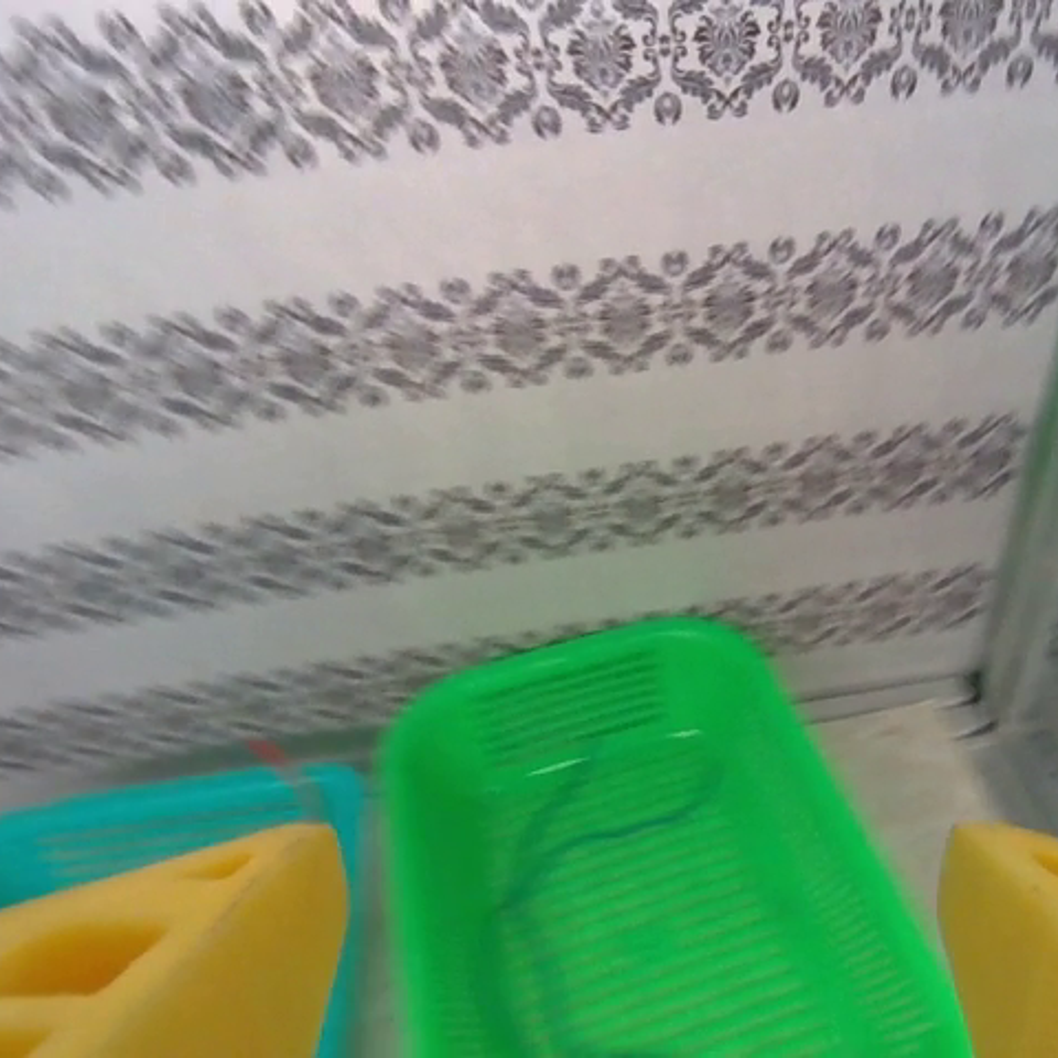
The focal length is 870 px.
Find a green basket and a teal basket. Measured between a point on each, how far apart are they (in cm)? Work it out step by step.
Green basket: at (633, 871), depth: about 58.7 cm
Teal basket: at (27, 854), depth: about 53.9 cm
Difference in the image plane: about 38.2 cm
Depth difference = 58.7 - 53.9 = 4.8 cm
Straight-line distance = sqrt(difference in the image plane^2 + depth difference^2) = sqrt(38.2^2 + 4.8^2) = 38.5 cm
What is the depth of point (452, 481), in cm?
54.2
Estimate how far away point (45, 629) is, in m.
0.567
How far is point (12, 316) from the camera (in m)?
0.441
